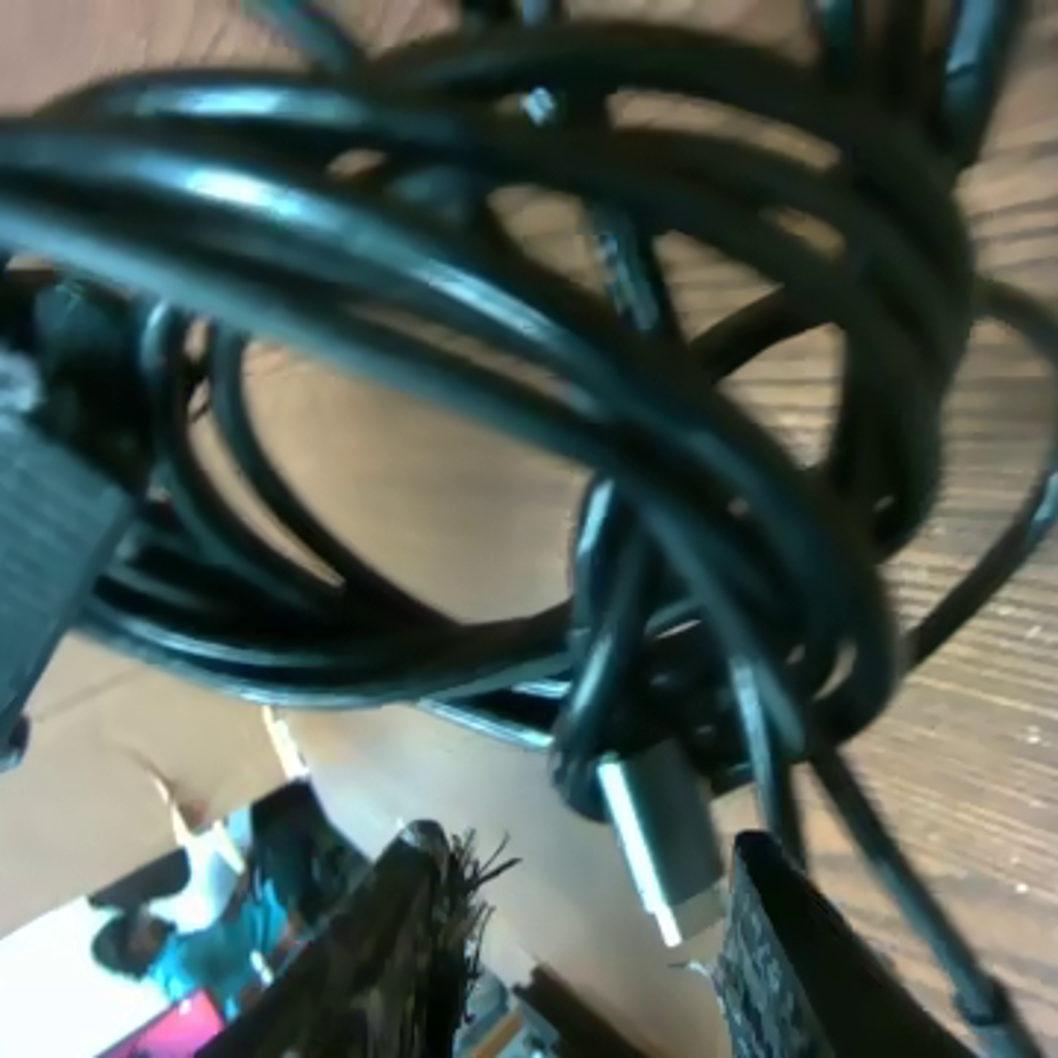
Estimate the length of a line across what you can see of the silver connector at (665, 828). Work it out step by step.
Real span ≈ 2.0 cm
Opposite edges: (643, 754), (695, 929)
Span in the image = sqrt((695 - 643)^2 + (929 - 754)^2) = 183 px
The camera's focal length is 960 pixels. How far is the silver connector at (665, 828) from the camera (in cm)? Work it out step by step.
Depth = focal length * real span / span in the image = 960 * 2.0 / 183 = 10.5 cm
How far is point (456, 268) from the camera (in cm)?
6.5
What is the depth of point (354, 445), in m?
0.402
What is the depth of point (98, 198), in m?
0.063
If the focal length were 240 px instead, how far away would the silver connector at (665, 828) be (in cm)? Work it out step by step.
Depth = focal length * real span / span in the image = 240 * 2.0 / 183 = 2.6 cm
